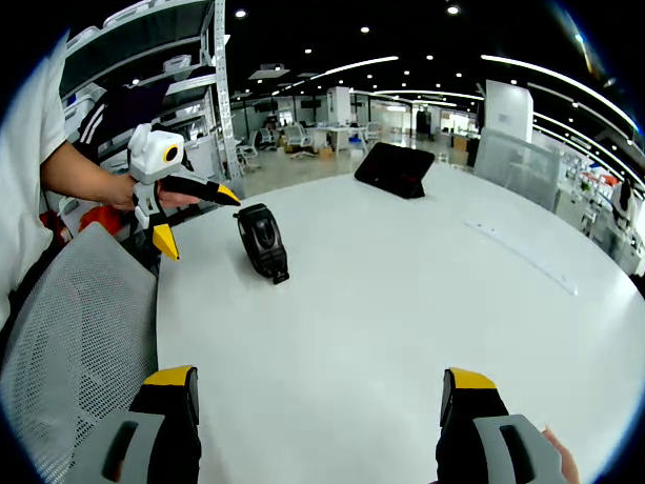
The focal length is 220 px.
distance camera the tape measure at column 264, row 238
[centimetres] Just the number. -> 28.2
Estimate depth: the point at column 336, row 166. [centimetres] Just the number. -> 369.5
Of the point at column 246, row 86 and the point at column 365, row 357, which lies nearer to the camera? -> point at column 365, row 357
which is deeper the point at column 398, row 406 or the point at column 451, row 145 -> point at column 451, row 145
